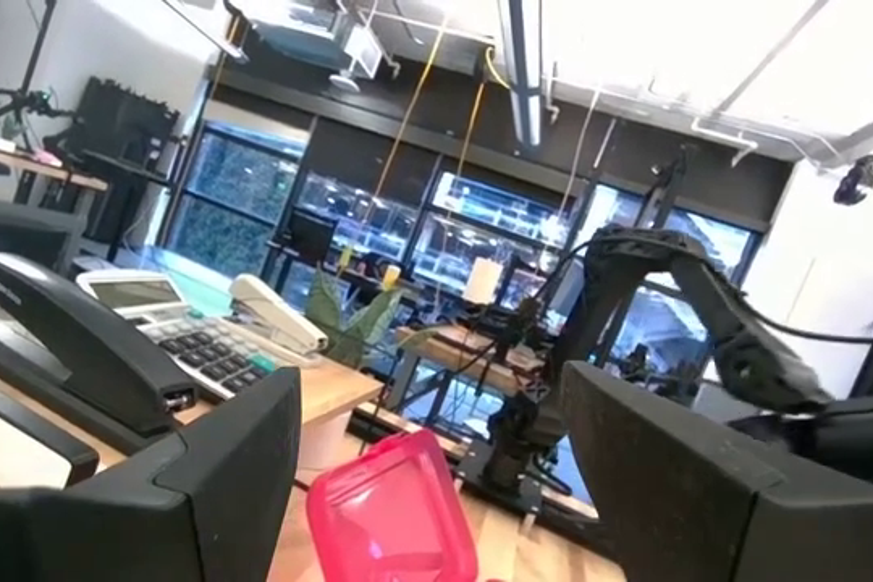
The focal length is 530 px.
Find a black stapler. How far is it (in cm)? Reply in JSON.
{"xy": [57, 345], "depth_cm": 27.3}
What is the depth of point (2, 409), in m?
0.19
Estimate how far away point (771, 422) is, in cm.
46.6
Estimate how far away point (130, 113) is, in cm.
329.9
